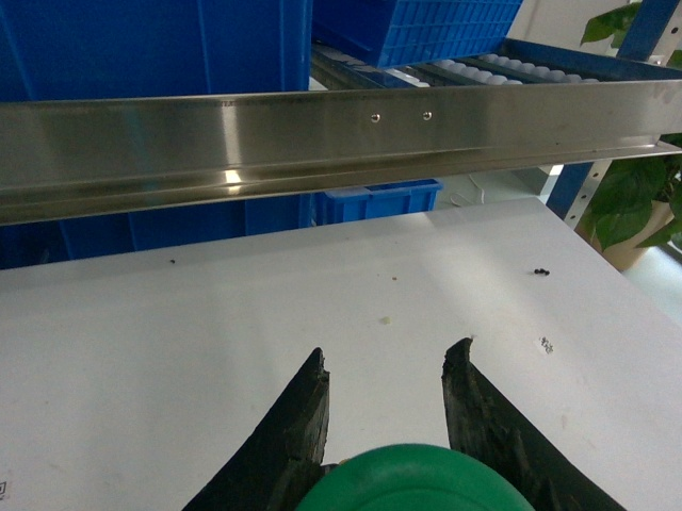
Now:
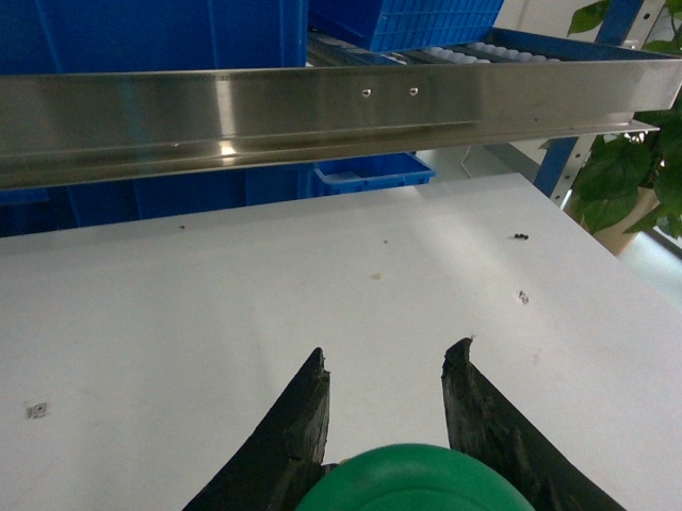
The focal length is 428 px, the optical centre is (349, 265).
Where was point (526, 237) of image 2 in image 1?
[547, 273]
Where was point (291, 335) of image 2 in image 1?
hidden
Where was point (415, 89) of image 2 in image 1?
[427, 114]
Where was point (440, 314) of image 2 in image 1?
hidden
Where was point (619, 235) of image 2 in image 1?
[631, 250]
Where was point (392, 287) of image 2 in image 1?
[402, 334]
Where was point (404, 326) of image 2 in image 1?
[416, 381]
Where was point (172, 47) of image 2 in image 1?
[159, 70]
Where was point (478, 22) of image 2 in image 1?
[491, 33]
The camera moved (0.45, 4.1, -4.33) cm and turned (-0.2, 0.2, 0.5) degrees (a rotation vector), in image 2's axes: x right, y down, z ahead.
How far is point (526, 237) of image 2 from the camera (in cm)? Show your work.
Same point in image 1: (547, 273)
Lens distortion: small
Corrected for the turn = (547, 273) rotated by (0.2, -0.2, -0.5) degrees = (545, 270)
Disparity in y = 270 − 237 = 33 px
Pixels from centre = 270 − 265 = 5 px
Depth = (focal length × move down − pixels from centre × move ahead) / disparity = (428 × 4.1 − 5 × (-4.33)) / 33 = (1754.8 − (-21.65)) / 33 = 1776.45 / 33 = 53.8 cm
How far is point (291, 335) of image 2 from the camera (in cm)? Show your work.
Same point in image 1: hidden, so can't triangulate
Estimated depth ≈ 39.9 cm
